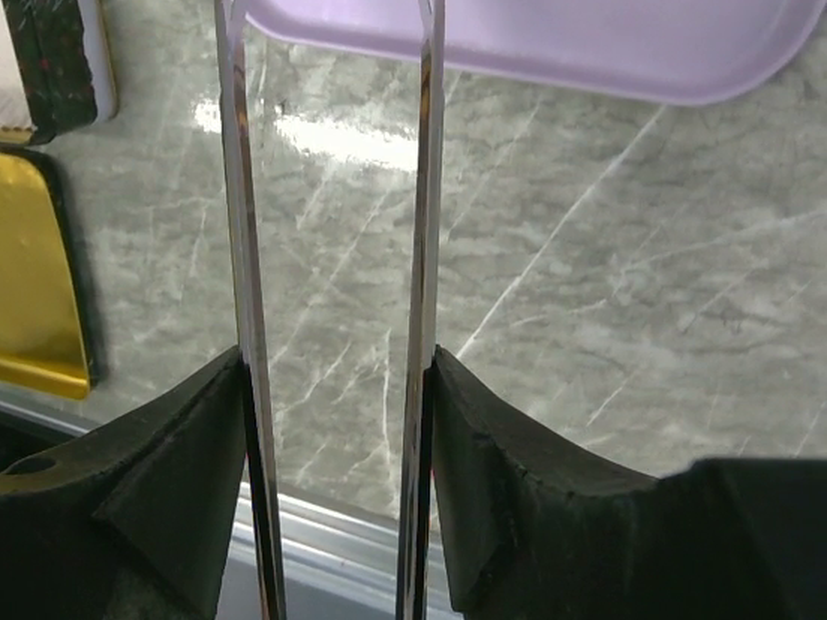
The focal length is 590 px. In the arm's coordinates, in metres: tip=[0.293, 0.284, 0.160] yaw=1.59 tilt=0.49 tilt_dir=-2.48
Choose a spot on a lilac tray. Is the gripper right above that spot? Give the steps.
Lilac tray: pixel (668, 17)
Spot straight below the gripper: (448, 185)
Error right in the image ≈ 0.077 m
Error up in the image ≈ 0.073 m
Image right, in the arm's axes = (cos(yaw), sin(yaw)) = (cos(1.59), sin(1.59)) = (-0.019, 1.000)
Image up, in the arm's axes = (-sin(yaw), cos(yaw)) = (-1.000, -0.019)
Move = error right × image right + error up × image up = 0.077 × (-0.019, 1.000) + 0.073 × (-1.000, -0.019) = (-0.074, 0.076) m
Target = tip + move = (0.293, 0.284) + (-0.074, 0.076) = (0.219, 0.360) m
Length of the move = √((-0.074)² + 0.076²) = 0.106 m
Lined up (within 0.02 m)? 0.106 ≥ 0.02, so no
